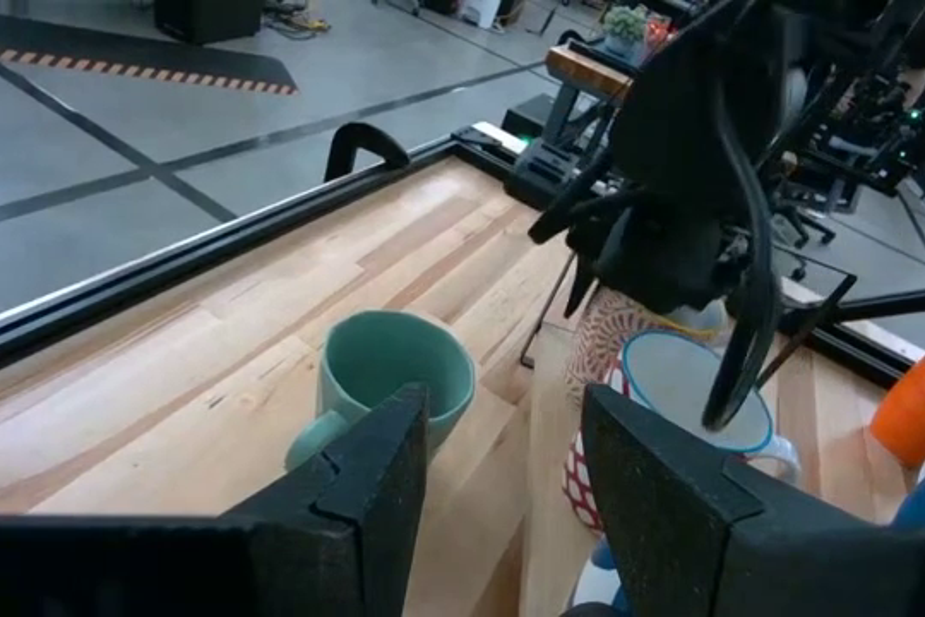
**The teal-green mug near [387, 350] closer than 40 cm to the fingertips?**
yes

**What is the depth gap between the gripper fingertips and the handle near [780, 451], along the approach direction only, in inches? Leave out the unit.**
5.9

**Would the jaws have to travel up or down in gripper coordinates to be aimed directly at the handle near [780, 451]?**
down

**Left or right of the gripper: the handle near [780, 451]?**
right

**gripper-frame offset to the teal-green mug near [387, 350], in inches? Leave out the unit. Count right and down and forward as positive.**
-2.3, 3.5, 9.1

